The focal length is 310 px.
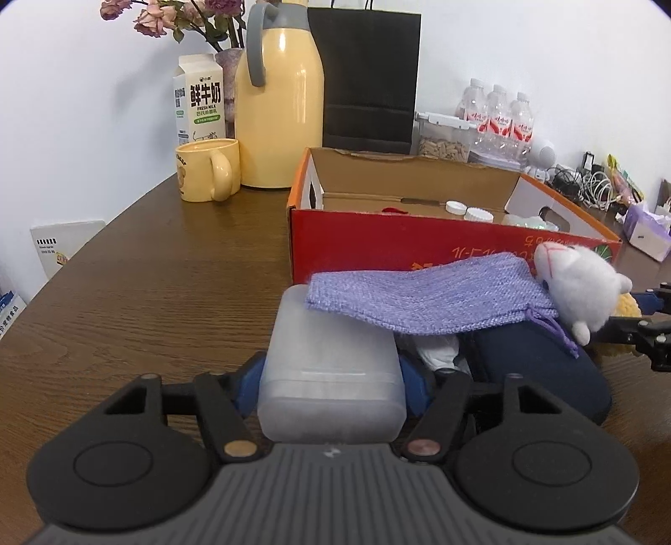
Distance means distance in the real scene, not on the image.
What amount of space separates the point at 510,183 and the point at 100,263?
0.555m

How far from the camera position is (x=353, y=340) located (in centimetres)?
13.1

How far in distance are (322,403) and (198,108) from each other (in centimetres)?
52.5

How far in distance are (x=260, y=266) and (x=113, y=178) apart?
71.0 centimetres

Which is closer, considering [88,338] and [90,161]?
[88,338]

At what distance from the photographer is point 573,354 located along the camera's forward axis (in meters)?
0.119

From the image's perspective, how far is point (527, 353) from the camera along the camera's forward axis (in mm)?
124

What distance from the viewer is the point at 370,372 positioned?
0.117 metres

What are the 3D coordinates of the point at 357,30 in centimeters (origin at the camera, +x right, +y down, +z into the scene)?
(4.3, -44.9, 42.9)

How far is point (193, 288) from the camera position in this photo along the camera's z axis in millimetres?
244

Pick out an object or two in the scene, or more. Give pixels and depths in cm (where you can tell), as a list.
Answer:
- frosted plastic case (331,369): 11.7 cm
- purple pouch (423,297)

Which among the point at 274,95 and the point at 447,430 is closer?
the point at 447,430

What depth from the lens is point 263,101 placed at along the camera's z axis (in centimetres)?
37.5

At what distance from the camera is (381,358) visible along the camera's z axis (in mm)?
124

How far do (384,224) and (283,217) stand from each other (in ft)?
0.624

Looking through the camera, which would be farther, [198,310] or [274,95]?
[274,95]

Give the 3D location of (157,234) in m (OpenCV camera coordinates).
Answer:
(-0.207, -0.054, 0.324)

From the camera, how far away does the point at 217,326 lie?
20.8cm
